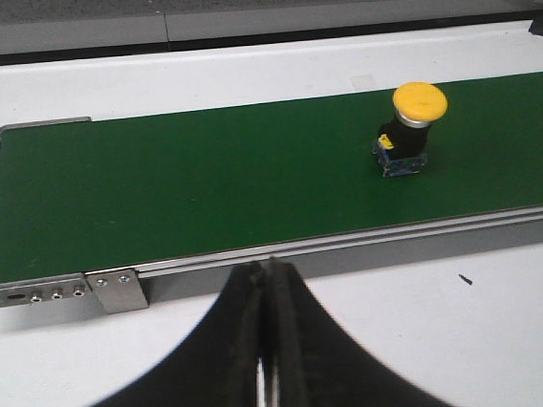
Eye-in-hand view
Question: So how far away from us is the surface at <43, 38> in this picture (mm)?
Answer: The surface at <43, 38> sits about 537 millimetres away.

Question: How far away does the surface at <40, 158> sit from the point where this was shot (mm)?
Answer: Estimated at 391 millimetres.

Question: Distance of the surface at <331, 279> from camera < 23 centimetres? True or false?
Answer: false

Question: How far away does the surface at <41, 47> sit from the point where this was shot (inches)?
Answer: Around 21.6 inches.

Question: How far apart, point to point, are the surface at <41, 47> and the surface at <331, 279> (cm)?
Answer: About 42.8 centimetres apart.

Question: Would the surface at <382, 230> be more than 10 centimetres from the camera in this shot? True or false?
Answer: true

